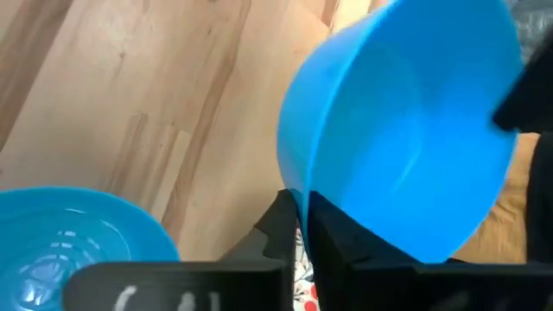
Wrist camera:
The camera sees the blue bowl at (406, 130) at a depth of 5.7 in.
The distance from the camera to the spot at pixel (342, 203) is 5.6 in.
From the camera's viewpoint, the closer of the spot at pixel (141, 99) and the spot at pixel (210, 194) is the spot at pixel (141, 99).
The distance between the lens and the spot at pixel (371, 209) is 5.9 in.
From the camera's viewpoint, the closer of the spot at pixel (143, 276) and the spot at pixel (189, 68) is the spot at pixel (143, 276).
